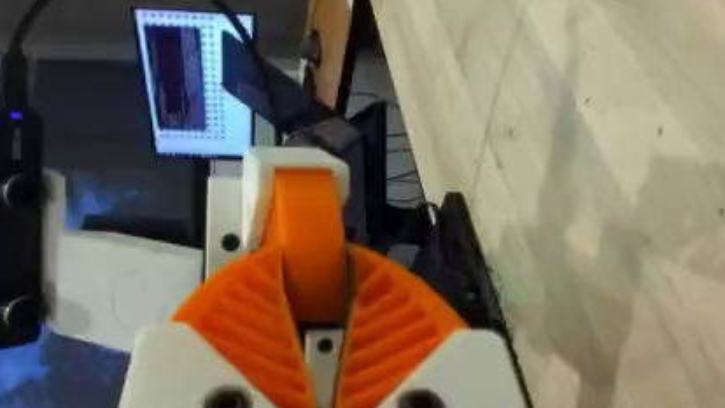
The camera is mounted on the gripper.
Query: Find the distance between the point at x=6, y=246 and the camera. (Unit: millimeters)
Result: About 315 millimeters from the camera.
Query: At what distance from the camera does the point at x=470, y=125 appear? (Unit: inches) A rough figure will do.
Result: It's about 20 inches away.
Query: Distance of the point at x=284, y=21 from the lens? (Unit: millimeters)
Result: Roughly 2512 millimeters.
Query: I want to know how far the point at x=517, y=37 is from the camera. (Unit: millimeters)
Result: Looks like 431 millimeters.
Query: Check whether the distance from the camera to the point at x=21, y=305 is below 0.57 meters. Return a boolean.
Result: true
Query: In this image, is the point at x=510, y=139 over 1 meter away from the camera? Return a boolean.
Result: false
